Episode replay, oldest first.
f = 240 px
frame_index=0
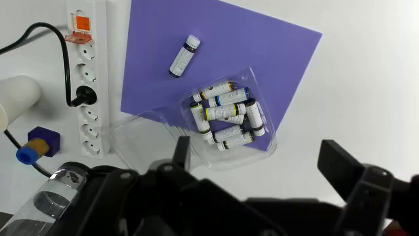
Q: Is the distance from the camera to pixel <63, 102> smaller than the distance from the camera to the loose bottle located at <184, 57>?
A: Nope
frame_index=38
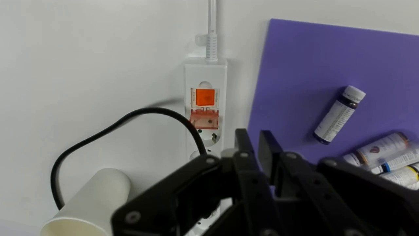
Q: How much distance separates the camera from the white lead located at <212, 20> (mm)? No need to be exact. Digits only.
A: 270
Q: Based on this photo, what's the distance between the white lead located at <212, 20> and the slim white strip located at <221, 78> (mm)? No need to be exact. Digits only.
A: 67
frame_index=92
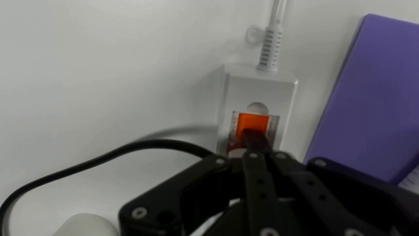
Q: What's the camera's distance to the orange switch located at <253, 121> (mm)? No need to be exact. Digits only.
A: 171
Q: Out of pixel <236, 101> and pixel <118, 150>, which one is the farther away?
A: pixel <118, 150>
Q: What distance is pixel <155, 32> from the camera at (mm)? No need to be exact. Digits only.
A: 185
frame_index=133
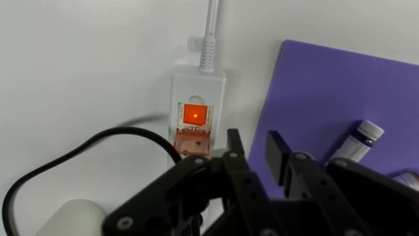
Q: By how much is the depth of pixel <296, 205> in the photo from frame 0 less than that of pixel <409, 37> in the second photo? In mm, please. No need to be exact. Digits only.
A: 186
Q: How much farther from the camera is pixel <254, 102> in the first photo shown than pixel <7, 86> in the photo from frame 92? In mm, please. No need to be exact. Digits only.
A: 253
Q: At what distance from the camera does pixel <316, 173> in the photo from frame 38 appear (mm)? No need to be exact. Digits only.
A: 104
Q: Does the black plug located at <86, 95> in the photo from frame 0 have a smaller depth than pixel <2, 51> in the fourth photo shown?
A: Nope
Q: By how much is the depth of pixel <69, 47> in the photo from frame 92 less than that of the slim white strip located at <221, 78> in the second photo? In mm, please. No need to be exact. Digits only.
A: 77
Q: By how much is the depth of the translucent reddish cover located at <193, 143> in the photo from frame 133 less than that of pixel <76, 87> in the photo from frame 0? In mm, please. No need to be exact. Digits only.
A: 221
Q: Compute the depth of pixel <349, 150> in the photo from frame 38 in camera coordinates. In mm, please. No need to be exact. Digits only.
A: 346
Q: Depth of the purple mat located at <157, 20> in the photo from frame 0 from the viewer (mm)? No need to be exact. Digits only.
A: 418
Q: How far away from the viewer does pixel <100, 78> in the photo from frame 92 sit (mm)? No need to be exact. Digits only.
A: 200
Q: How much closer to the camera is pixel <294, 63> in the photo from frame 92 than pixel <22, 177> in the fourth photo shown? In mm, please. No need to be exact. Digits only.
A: 105
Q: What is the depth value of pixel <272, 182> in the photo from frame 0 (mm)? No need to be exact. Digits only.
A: 584
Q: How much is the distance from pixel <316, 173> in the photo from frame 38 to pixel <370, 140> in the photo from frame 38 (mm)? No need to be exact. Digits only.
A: 295
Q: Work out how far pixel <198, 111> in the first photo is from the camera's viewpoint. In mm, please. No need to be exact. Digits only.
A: 469
